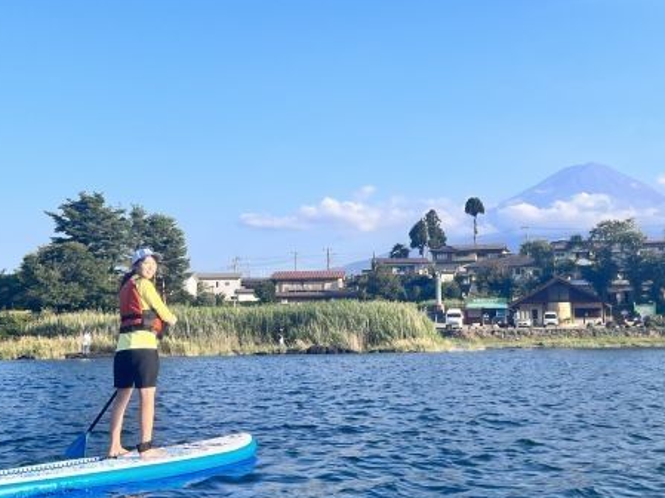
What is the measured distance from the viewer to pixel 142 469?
12164 mm

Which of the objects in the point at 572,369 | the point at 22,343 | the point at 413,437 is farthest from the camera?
the point at 22,343

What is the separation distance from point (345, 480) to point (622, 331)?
66019 mm

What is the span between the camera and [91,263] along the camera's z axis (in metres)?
65.8

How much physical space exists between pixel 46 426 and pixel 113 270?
55.7 metres

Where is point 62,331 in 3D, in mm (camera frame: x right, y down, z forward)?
(-17230, 5280, 53085)

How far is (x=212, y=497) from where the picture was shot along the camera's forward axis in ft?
36.9

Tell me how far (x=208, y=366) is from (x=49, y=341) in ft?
48.9

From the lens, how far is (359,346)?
174ft

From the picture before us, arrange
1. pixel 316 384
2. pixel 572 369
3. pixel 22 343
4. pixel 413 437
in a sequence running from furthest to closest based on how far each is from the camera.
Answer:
pixel 22 343 → pixel 572 369 → pixel 316 384 → pixel 413 437

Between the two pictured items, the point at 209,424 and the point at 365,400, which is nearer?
the point at 209,424

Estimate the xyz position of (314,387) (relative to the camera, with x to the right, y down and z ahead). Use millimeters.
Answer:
(-568, 4770, 27628)

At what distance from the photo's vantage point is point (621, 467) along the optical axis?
41.9ft

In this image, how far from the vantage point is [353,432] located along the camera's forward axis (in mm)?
17114

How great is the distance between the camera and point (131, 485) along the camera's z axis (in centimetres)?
1197

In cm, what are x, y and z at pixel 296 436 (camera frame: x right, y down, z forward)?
(-70, 387, 1664)

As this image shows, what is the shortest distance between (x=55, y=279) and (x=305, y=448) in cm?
5291

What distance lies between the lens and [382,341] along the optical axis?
54.0m

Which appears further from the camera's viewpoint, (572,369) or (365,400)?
(572,369)

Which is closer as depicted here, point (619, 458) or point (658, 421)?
point (619, 458)

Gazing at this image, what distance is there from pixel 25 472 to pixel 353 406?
37.0 ft

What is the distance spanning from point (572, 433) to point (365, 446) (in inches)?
185

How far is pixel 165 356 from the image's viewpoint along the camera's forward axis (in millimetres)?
47907
